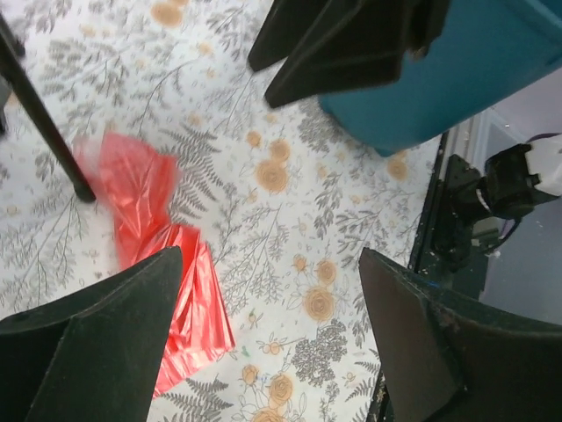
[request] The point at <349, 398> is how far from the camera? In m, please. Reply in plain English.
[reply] Depth: 0.399 m.
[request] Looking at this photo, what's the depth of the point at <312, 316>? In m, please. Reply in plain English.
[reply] I'd say 0.413 m.
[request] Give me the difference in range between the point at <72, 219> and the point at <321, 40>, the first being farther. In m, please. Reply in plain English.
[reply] Estimated 0.171 m.
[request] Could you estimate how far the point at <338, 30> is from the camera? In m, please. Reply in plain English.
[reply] I'd say 0.168 m.
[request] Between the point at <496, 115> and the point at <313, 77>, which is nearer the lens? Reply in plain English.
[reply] I'd say the point at <313, 77>.
